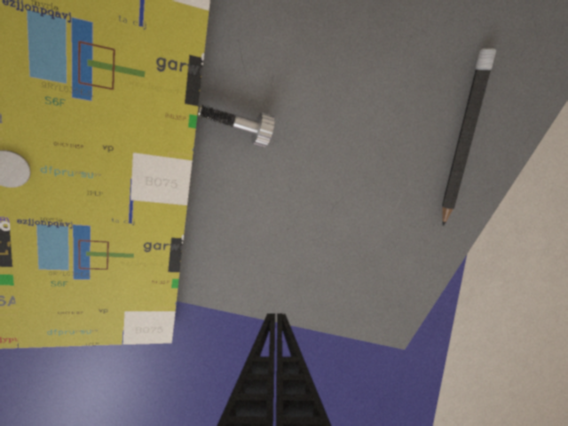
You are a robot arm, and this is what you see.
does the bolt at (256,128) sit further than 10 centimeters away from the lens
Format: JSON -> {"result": true}
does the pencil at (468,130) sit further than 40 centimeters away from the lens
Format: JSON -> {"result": false}
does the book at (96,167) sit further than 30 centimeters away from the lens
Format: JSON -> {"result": false}
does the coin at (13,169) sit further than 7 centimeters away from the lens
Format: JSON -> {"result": true}
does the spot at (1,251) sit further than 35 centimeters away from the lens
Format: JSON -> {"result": false}
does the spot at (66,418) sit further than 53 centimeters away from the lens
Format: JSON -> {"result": false}
